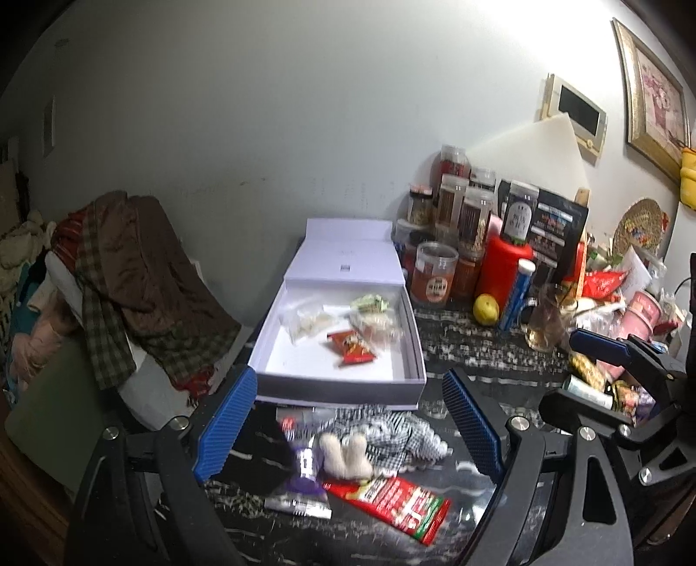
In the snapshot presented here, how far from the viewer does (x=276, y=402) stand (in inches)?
12.91

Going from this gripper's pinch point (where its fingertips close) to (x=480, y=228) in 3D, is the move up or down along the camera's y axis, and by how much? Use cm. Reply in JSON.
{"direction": "up", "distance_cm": 16.2}

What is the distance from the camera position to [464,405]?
3.45 inches

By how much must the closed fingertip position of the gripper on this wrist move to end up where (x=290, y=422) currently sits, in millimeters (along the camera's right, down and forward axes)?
(-61, 103, 130)

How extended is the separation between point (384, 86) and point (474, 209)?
1.211 feet

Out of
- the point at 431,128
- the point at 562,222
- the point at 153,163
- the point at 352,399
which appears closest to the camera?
the point at 352,399

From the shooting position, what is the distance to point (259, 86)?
0.52m

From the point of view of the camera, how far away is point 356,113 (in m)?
0.54

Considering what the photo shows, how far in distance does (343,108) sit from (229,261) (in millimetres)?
593

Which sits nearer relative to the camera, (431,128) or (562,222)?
(562,222)

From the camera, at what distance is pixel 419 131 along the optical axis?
0.54m

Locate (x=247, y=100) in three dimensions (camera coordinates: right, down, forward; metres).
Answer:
(-0.269, -0.522, 0.540)

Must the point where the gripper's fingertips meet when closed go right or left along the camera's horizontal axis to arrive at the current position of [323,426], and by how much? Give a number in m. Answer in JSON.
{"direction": "left", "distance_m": 0.024}

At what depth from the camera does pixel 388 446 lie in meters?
0.23

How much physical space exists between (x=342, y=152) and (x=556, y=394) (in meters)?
0.66

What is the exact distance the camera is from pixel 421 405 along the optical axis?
33.2cm

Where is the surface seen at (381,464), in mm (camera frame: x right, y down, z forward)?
(35, 175, 235)

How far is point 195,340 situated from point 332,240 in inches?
21.03

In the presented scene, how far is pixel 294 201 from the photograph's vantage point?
0.69 meters

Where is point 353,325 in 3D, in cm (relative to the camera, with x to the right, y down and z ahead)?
(1.1, 5.2, 46.5)

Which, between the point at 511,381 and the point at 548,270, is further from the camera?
the point at 548,270

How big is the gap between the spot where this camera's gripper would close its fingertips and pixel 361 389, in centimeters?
19.3

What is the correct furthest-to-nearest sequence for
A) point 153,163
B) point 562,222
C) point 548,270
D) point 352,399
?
point 153,163
point 548,270
point 562,222
point 352,399

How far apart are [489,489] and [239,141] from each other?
35.17 inches

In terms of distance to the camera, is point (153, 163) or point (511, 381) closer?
point (511, 381)

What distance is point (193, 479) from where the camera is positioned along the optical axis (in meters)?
0.05

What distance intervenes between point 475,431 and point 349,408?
272 mm
